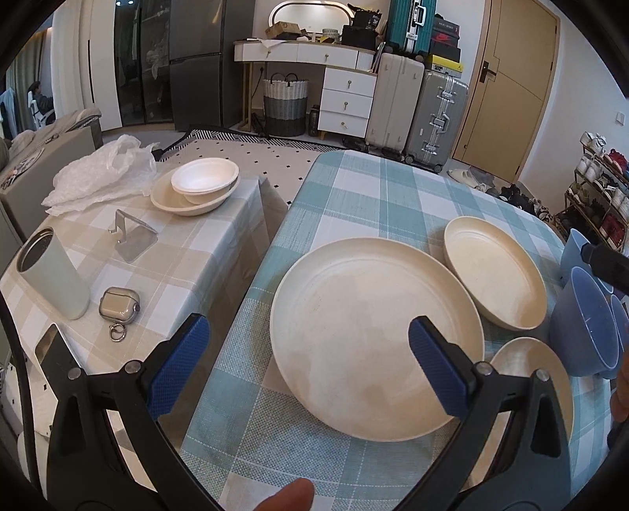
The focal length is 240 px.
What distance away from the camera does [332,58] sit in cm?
144.1

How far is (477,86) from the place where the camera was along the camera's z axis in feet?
5.28

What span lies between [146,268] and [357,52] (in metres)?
1.94

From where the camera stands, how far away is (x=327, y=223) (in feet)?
1.15

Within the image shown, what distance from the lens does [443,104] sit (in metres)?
1.45

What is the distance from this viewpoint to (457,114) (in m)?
1.47

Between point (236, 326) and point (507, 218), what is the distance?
0.64 metres

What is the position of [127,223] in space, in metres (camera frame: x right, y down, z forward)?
(-0.417, -0.053, 0.441)

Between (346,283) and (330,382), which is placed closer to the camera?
(330,382)

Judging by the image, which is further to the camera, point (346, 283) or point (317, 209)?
point (317, 209)

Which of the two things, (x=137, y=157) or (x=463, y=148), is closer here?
(x=137, y=157)

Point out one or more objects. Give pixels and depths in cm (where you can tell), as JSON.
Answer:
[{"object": "earbud case", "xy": [120, 309], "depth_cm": 27.6}, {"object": "plastic bag", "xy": [98, 173]}, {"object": "teal checked table", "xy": [377, 197], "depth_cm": 42.0}, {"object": "side table", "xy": [197, 252], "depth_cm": 41.1}, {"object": "cup", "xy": [51, 271]}, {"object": "cream bowl", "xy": [197, 189]}]

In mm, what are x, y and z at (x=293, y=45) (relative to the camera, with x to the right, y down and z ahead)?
(-114, -1566, 1394)

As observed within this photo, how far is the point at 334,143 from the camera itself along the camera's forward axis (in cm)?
201.1

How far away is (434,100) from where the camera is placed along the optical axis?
57.07 inches

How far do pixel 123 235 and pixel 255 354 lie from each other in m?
0.36

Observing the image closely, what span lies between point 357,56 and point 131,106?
2507 mm

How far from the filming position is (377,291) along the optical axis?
26.7 centimetres
